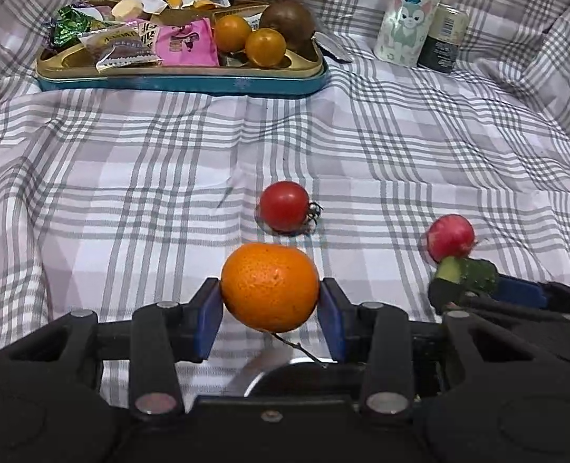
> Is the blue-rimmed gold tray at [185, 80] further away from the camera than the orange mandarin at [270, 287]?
yes
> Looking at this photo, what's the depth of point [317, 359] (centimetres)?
about 20.7 cm
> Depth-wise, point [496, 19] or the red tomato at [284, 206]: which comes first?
the red tomato at [284, 206]
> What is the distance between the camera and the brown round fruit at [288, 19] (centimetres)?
about 36.7 cm
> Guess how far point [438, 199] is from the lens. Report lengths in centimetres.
about 31.5 cm
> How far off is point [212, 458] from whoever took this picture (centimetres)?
about 5.1 cm
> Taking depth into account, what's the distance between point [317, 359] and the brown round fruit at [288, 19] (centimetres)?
about 33.1 cm
